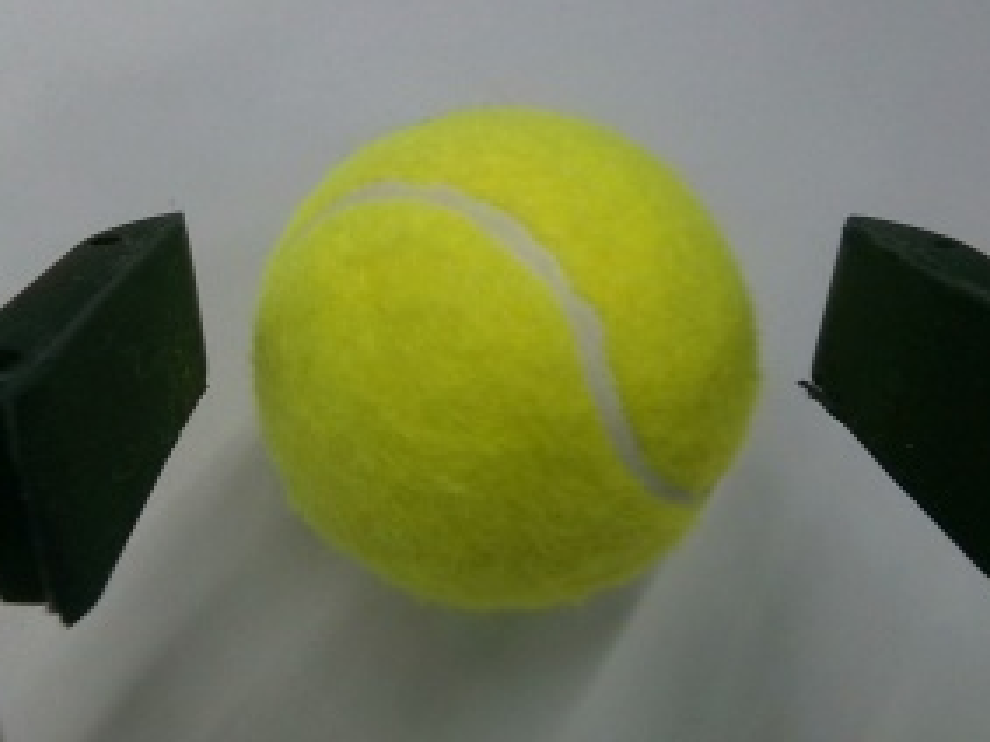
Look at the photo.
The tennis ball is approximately 6 cm in width.
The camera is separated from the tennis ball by 7 cm.
